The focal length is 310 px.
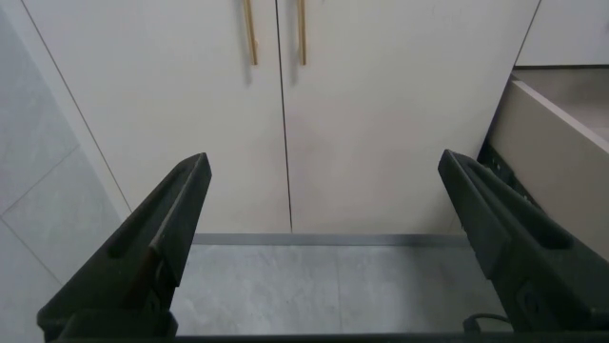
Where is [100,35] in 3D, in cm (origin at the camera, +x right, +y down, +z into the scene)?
(-31.5, -21.4, 47.8)

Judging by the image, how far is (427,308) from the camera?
2.387 feet

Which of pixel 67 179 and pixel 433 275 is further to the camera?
pixel 433 275

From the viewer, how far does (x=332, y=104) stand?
0.546 metres

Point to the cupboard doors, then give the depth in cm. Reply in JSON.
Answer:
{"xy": [382, 95], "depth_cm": 53.3}

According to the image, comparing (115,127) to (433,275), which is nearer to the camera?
(115,127)

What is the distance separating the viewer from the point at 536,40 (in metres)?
0.469

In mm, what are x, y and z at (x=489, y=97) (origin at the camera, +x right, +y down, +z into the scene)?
(319, -131, 529)

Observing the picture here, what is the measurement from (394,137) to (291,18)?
0.279 m

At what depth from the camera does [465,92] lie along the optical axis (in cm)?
52.5

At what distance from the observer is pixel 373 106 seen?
0.547m

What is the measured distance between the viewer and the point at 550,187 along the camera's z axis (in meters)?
0.448

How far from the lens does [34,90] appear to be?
50.7 centimetres

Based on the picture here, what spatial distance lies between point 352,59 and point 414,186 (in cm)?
30.9

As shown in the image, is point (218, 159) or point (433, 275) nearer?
point (218, 159)

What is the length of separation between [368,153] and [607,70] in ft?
1.507

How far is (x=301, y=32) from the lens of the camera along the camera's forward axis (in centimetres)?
44.5

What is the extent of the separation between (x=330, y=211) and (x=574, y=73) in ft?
1.760
